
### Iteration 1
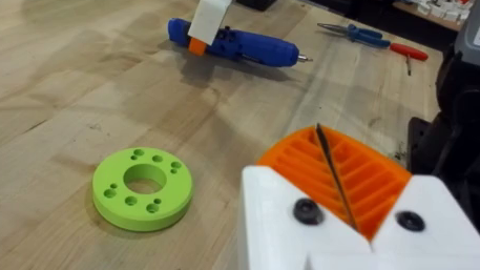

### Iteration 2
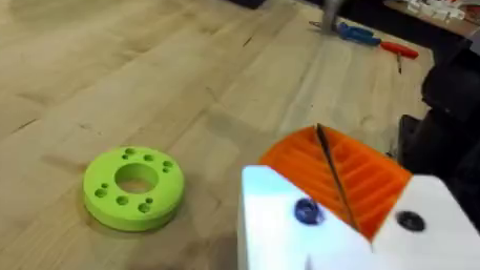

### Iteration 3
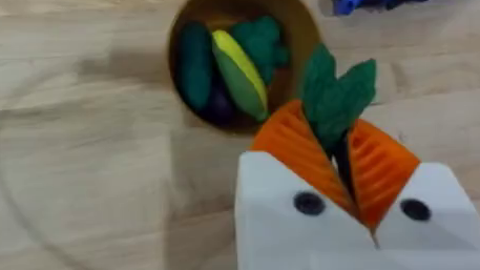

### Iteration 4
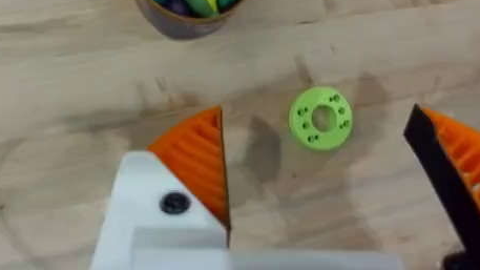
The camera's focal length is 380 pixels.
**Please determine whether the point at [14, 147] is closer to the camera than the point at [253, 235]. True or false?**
True.

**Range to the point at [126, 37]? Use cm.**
51.4 centimeters.

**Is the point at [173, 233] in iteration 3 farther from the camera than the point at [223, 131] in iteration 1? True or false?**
False.

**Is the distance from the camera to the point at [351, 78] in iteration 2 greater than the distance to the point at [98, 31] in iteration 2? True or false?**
True.

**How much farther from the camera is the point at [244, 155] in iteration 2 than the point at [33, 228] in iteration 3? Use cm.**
7.6 centimeters.

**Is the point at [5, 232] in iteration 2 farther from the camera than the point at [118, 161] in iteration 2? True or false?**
False.

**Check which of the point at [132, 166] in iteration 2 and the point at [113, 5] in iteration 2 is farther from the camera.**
The point at [113, 5] in iteration 2.

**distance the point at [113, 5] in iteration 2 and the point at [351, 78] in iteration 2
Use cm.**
47.0 centimeters.

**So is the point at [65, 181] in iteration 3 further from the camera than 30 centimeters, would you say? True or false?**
True.

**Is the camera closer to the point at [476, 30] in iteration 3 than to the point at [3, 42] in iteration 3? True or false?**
False.

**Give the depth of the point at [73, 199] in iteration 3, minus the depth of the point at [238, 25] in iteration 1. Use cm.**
-38.4 centimeters.

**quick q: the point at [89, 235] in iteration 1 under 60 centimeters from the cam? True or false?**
True.

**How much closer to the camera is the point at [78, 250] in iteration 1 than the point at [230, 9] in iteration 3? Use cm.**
7.9 centimeters.

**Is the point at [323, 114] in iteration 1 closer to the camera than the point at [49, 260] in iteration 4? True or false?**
False.

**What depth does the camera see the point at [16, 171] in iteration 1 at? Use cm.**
36.8 centimeters.

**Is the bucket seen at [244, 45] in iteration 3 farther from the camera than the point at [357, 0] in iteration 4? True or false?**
False.

